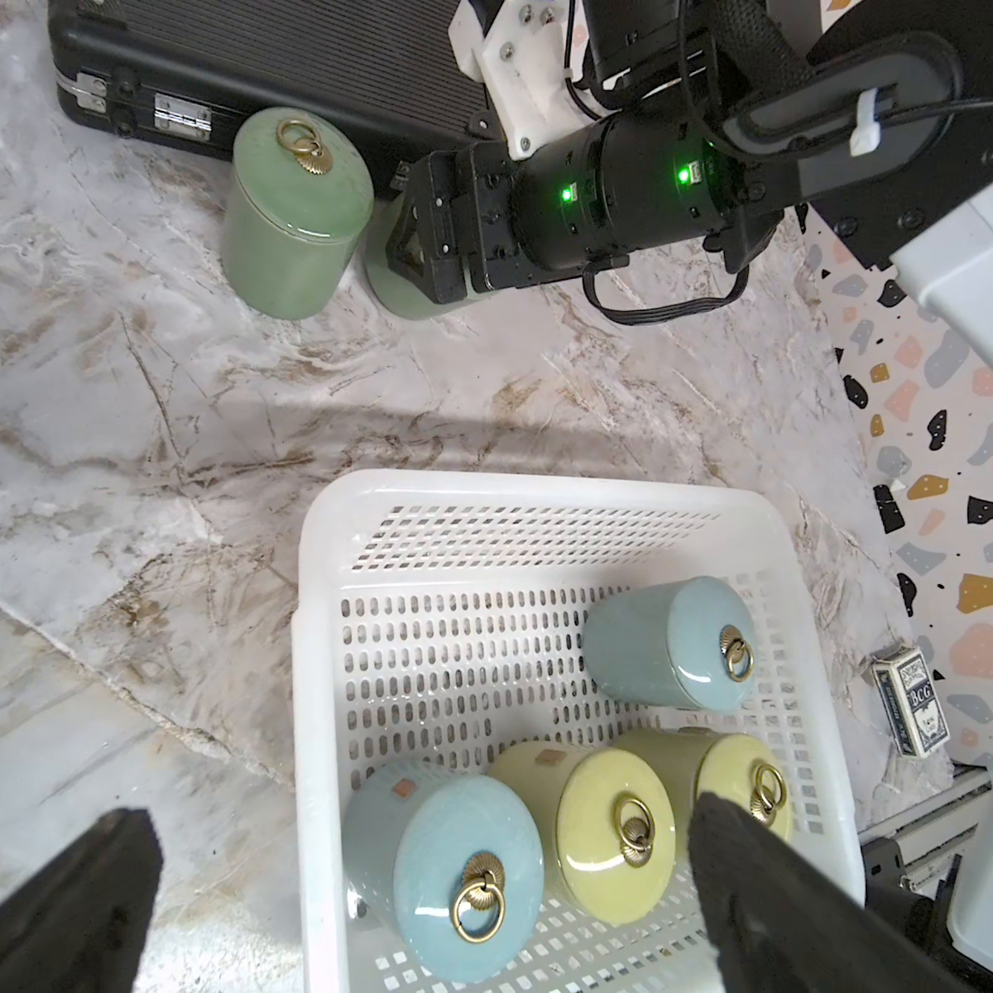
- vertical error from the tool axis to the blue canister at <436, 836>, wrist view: Down: 5.7 in.
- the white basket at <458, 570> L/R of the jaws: Right.
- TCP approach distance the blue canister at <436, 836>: 4.0 in.
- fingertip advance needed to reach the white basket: 10.1 in.
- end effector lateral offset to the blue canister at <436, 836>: Right: 0.2 in.
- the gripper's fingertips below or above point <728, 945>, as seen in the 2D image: Above.
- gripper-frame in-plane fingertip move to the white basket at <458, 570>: Right: 0.9 in; down: 4.4 in.
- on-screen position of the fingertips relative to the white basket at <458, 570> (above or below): Below.
